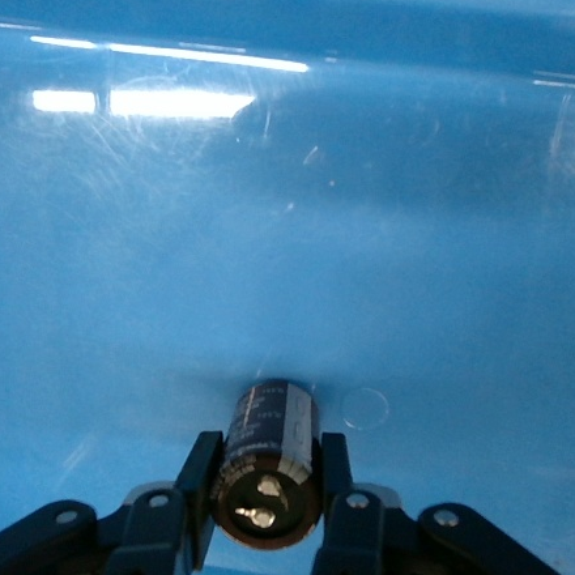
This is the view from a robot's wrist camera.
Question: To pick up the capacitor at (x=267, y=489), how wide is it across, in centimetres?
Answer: About 2.4 centimetres, judging by the image.

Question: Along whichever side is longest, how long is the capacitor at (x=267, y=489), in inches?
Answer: Roughly 1.9 inches.

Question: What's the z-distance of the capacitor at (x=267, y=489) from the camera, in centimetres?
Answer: About 12.8 centimetres.

